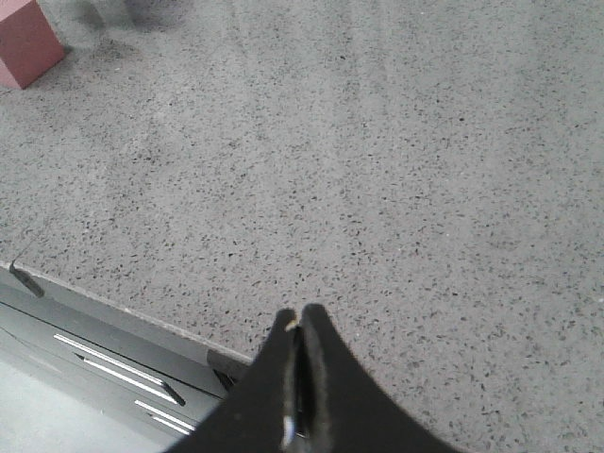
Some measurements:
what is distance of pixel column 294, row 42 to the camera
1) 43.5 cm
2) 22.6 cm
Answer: 1)
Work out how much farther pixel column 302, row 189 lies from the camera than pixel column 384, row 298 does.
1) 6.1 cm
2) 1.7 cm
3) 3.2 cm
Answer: 1)
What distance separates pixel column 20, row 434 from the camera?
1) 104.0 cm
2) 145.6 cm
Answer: 1)
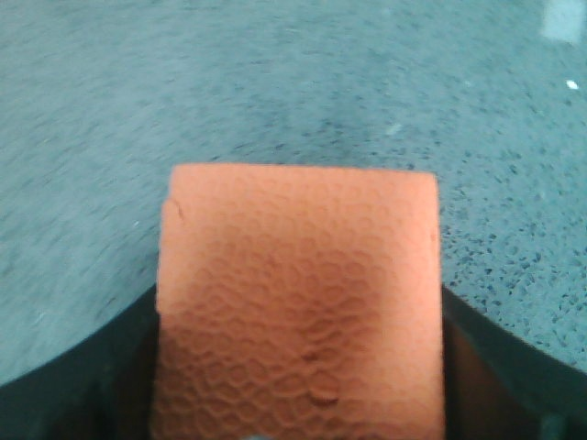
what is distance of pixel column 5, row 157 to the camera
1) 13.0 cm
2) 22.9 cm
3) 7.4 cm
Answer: 2)
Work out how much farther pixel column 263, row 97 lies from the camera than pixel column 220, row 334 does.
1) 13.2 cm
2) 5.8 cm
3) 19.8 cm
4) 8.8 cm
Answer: 1)
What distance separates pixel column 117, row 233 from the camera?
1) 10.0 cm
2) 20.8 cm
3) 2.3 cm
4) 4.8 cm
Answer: 2)
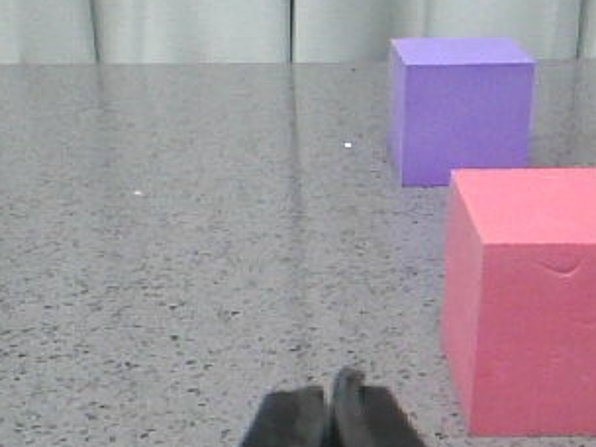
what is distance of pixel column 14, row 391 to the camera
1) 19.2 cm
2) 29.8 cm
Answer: 2)
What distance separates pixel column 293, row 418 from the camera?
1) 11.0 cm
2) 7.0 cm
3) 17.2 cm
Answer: 1)
